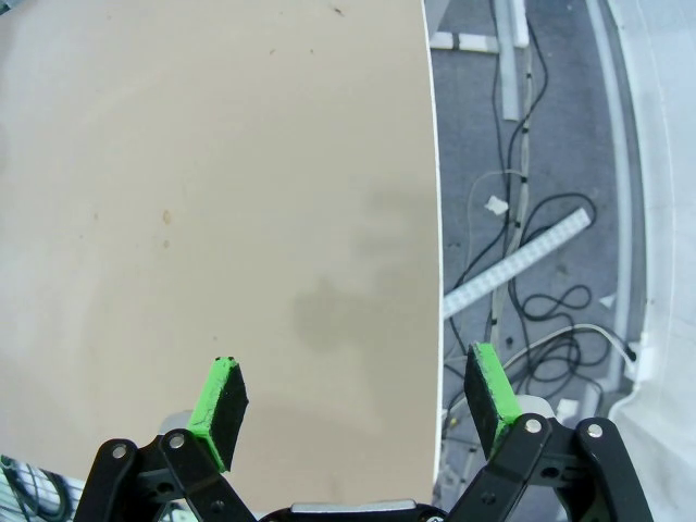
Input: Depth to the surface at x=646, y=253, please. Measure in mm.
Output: Approx. 1115 millimetres
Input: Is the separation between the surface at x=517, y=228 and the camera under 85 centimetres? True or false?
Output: False
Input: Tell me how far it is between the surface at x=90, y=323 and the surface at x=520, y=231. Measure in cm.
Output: Approx. 114.8 centimetres
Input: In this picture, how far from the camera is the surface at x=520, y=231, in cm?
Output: Approx. 114.4 centimetres
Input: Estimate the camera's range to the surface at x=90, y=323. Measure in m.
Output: Approx. 0.317 metres
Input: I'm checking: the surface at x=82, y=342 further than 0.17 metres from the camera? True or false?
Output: True
